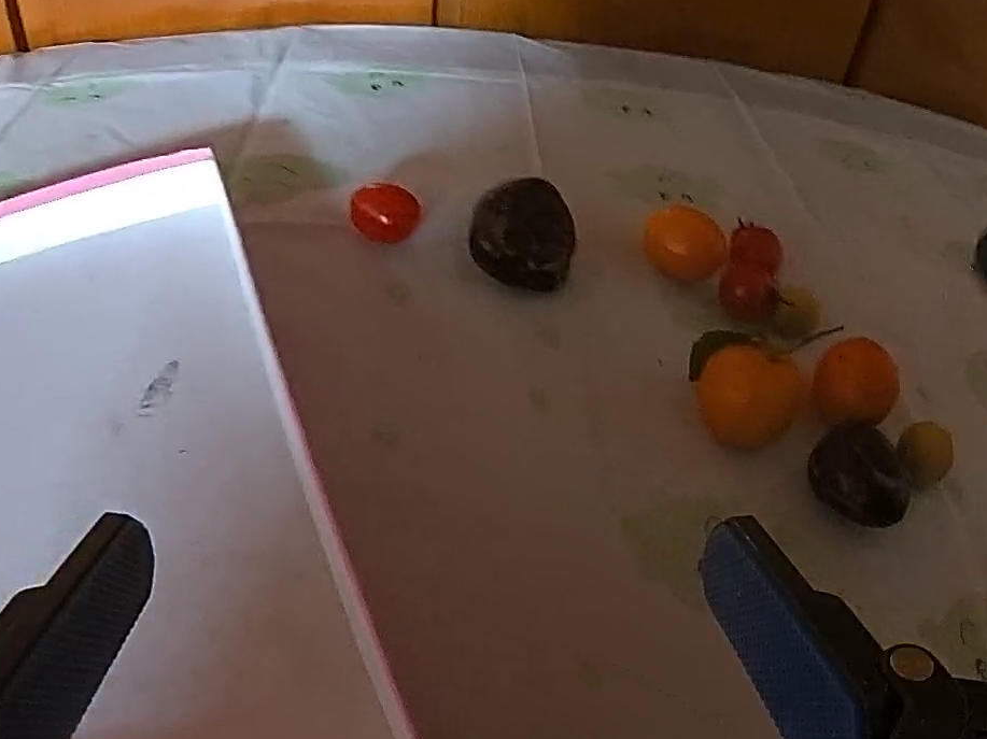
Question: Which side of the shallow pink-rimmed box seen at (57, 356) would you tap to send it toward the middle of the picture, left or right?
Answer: left

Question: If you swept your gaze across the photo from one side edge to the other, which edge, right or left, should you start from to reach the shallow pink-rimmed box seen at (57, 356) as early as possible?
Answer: left

